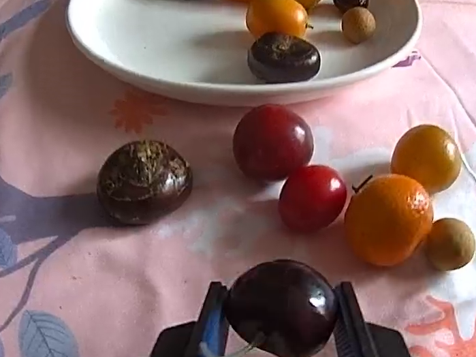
If this photo were rotated a quarter turn clockwise, which part would the white plate at (x=116, y=27) end up in, bottom or top? Top.
Which of the image's two halves, left or right, should you print if you want the longan out of the print? Left.
If the camera were focused on the dark cherry at (x=282, y=320), would switching to the longan mean focusing farther away? Yes.
Is the dark cherry at (x=282, y=320)'s center x pixel coordinate greater than the longan's? No.
